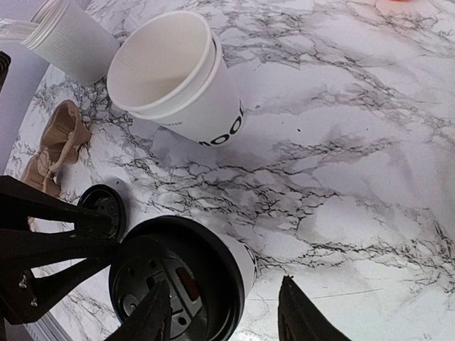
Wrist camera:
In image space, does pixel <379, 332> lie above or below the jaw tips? below
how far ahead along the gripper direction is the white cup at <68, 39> 0.284 m
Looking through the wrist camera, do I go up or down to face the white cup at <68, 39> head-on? up
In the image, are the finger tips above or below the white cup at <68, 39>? below
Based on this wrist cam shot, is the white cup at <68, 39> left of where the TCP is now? yep
